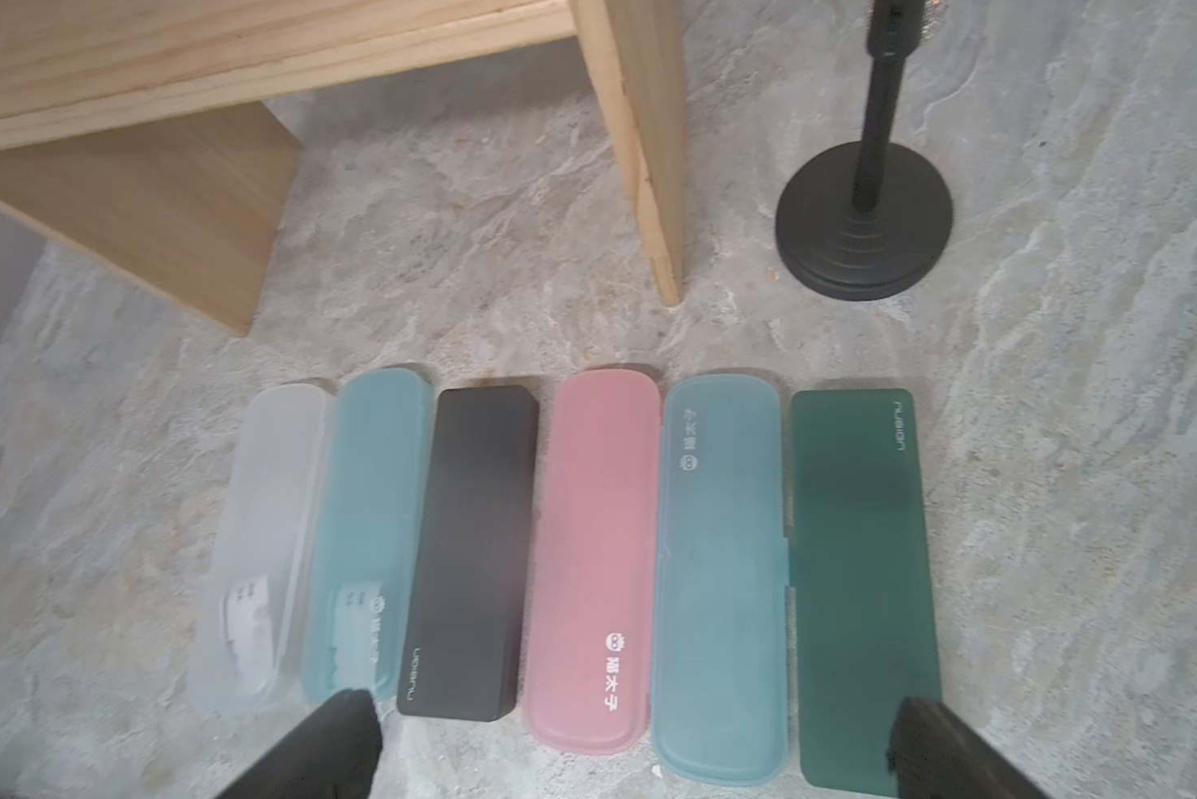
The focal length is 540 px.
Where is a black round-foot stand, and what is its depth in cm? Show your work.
Location: (857, 254)
Edges: (777, 216), (951, 227)
Apparent size = sqrt((951 - 777)**2 + (227 - 216)**2) = 174 px
Physical size ~ 11.2 cm
Distance = focal length * physical size / apparent size = 540 * 11.2 / 174 = 34.8 cm
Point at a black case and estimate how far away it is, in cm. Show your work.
Location: (474, 545)
Edges: (419, 545), (528, 556)
Apparent size = sqrt((528 - 419)**2 + (556 - 545)**2) = 110 px
Physical size ~ 7.5 cm
Distance = focal length * physical size / apparent size = 540 * 7.5 / 110 = 36.8 cm
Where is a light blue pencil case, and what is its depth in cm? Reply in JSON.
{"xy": [382, 423], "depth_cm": 41.6}
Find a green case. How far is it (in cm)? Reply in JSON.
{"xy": [868, 663], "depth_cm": 28.6}
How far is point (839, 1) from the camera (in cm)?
44.7
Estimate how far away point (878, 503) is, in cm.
30.6
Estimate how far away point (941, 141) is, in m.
0.39
